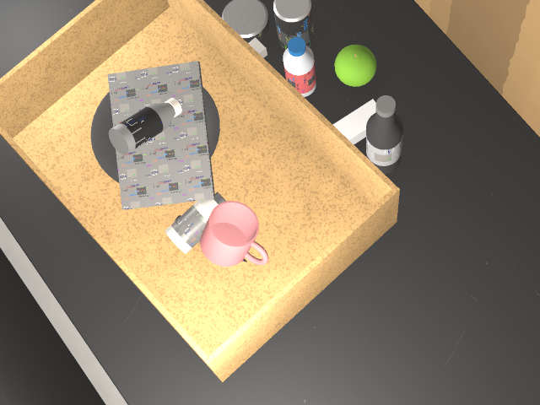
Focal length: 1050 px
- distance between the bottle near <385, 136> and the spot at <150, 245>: 0.45 meters.
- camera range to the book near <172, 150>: 1.77 meters.
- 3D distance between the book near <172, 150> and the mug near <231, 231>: 0.17 meters.
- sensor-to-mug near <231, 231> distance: 1.76 meters.
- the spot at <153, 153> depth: 1.78 meters.
